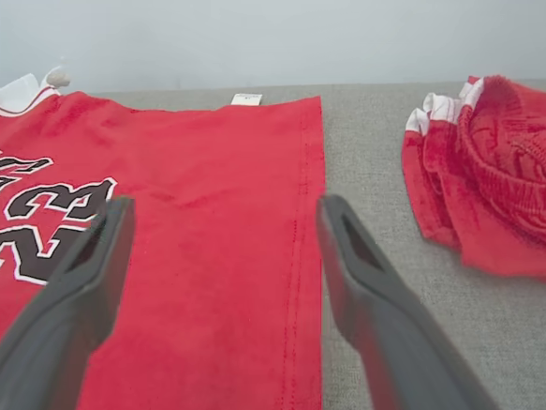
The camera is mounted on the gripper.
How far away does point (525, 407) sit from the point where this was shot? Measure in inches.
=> 8.2 inches.
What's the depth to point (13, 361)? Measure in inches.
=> 2.6 inches.
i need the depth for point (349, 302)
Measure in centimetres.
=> 8.5 centimetres.
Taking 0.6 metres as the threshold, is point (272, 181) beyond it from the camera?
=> No.
